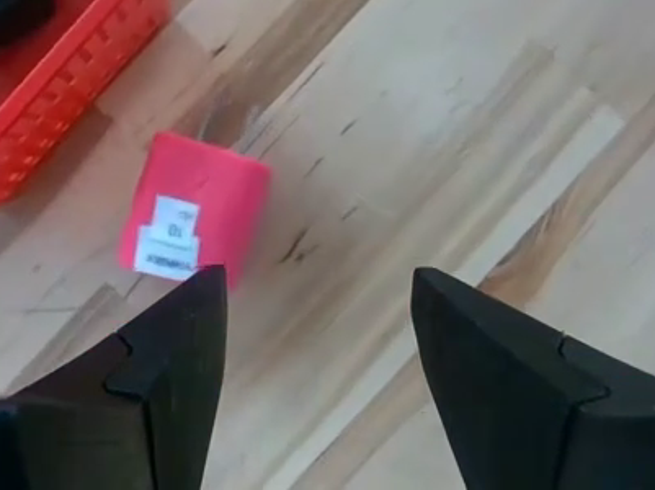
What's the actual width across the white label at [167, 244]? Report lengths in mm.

15mm

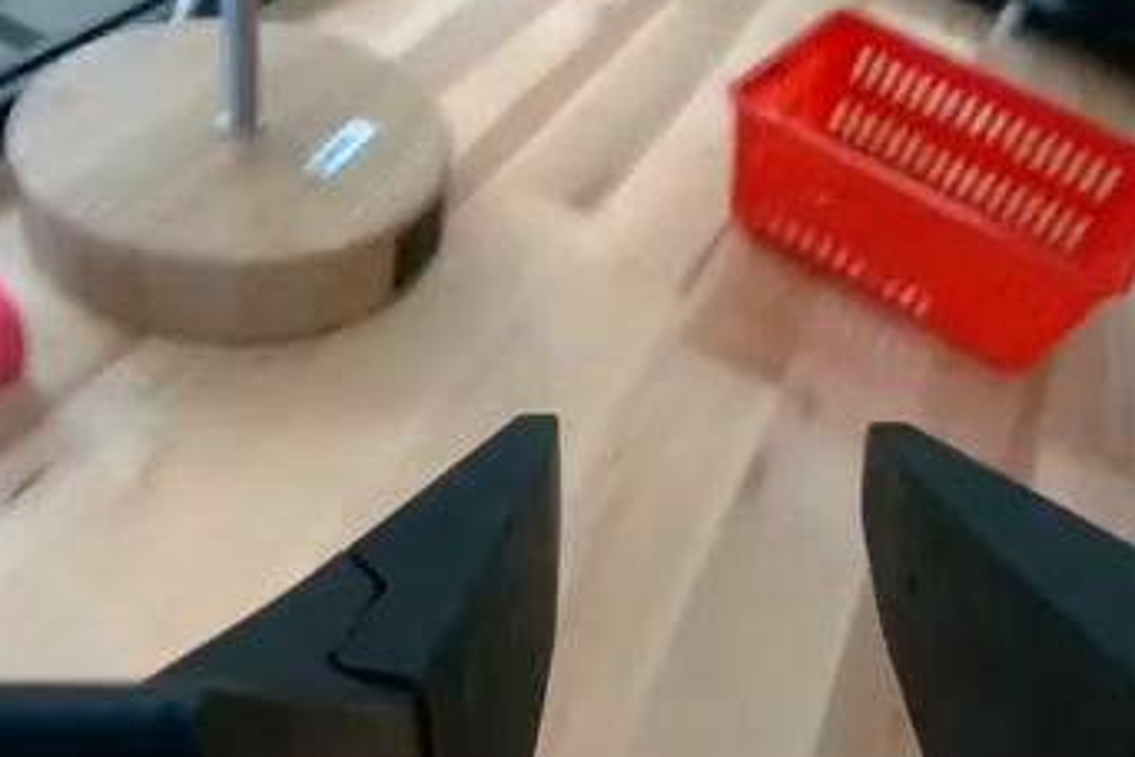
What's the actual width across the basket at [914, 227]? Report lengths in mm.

153mm

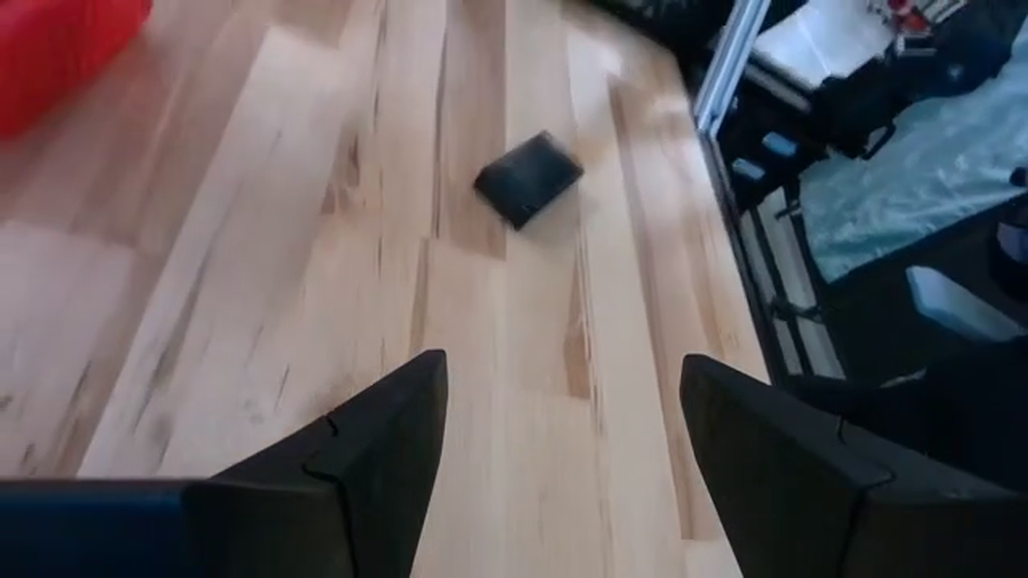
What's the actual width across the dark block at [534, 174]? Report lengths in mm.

33mm

